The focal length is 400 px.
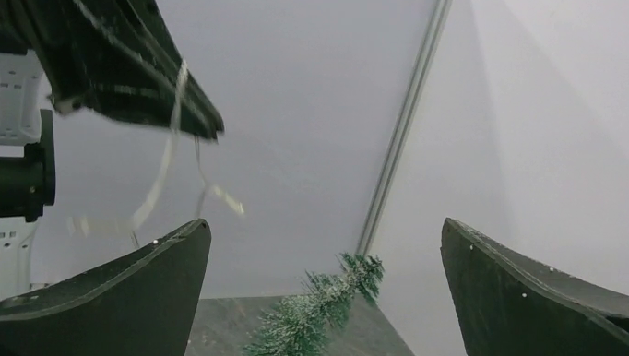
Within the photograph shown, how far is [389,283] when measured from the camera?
105.7 centimetres

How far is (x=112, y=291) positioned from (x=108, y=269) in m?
0.015

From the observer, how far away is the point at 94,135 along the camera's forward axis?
796 millimetres

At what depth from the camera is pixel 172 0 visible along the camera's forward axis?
29.96 inches

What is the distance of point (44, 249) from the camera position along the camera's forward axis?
33.34 inches

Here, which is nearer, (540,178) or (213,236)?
(540,178)

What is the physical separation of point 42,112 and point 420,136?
78.6 cm

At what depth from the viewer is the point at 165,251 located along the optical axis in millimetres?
111

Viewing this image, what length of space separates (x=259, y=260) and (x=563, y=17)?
0.857m

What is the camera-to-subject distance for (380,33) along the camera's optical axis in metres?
0.941

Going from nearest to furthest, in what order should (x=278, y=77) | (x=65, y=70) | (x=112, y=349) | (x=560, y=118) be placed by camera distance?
(x=112, y=349), (x=65, y=70), (x=560, y=118), (x=278, y=77)

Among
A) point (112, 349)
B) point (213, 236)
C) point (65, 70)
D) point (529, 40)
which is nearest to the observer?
point (112, 349)

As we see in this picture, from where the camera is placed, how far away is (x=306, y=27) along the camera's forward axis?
87.2 cm

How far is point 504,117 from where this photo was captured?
78.4 cm

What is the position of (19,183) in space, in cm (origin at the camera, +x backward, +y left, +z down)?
(-48.7, 35.4, 0.6)

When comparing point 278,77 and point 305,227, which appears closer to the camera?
point 278,77

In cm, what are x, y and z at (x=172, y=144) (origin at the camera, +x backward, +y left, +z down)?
(-86.1, 30.1, -7.2)

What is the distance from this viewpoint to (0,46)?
36.5 centimetres

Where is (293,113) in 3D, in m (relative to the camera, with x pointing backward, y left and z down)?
(-0.938, 0.047, -0.150)

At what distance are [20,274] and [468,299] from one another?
1.960 feet

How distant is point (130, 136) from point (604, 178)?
86.1 centimetres

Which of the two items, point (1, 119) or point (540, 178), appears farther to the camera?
point (540, 178)

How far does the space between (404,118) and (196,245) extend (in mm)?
961
